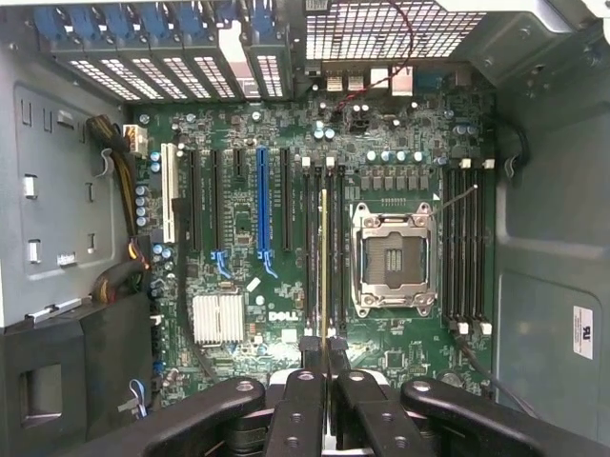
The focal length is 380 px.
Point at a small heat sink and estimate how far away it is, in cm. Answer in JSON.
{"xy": [217, 317], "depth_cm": 33.8}
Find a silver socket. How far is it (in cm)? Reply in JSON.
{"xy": [391, 258], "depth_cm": 33.7}
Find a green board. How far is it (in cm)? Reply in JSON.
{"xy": [239, 248], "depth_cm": 34.0}
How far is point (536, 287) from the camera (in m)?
0.28
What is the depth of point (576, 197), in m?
0.24
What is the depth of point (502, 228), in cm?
33.1
